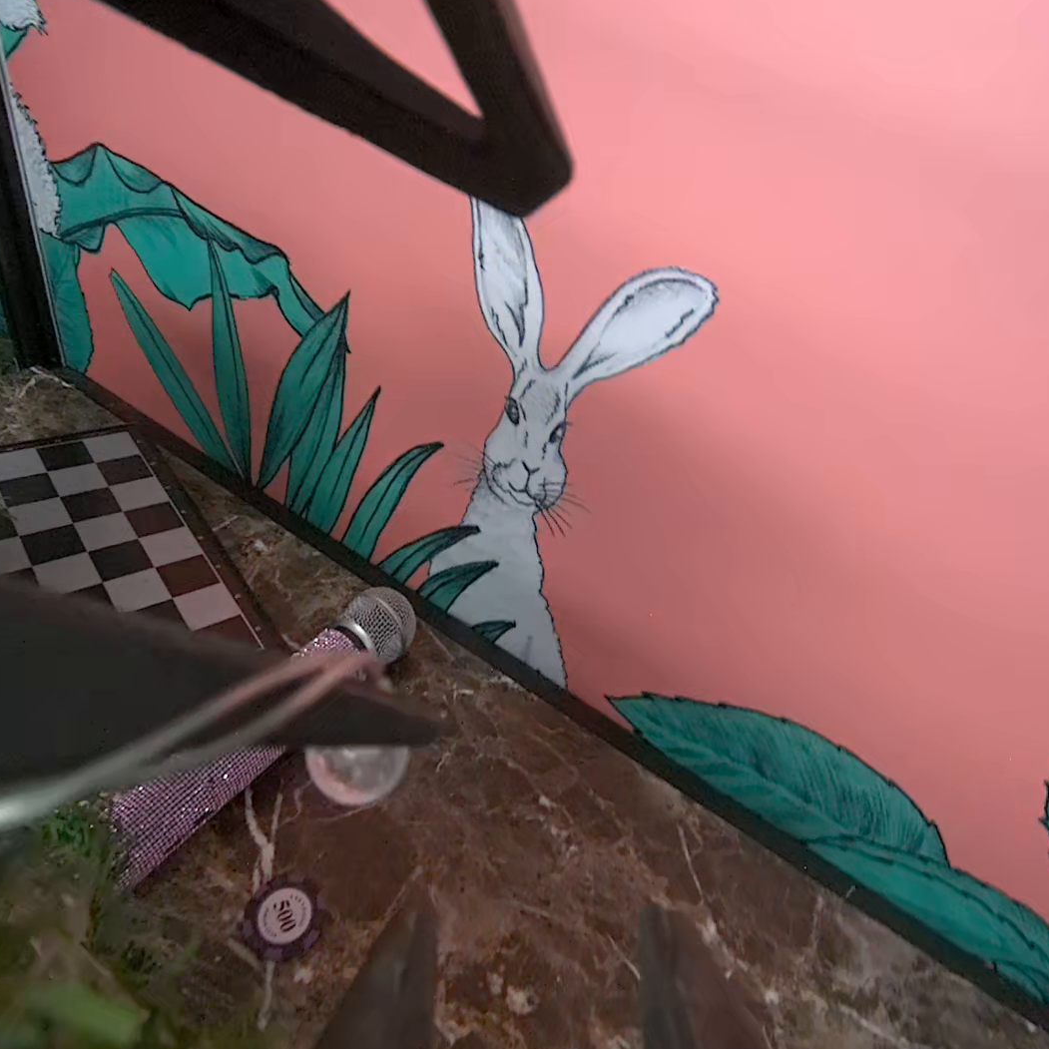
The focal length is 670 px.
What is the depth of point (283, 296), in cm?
50.8
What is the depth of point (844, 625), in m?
0.403
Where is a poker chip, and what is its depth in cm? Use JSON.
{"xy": [279, 916], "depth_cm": 34.6}
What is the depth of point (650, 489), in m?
0.429
